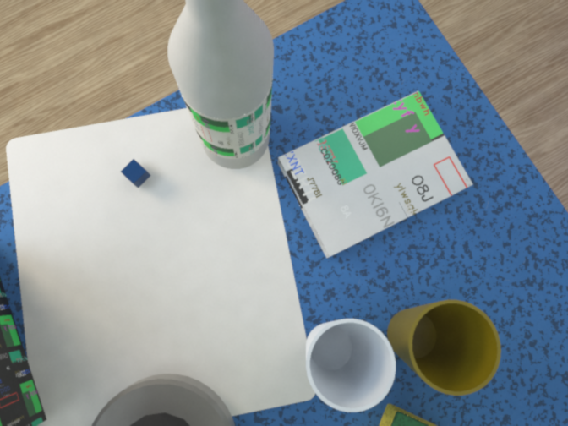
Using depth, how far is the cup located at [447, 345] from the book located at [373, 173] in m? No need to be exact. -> 0.19 m
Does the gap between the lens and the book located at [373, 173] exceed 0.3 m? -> yes
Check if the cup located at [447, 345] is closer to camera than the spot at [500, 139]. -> yes
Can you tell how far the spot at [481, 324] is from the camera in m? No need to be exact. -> 0.40 m
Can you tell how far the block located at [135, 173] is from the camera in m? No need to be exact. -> 0.48 m
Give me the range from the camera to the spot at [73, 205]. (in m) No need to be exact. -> 0.49 m
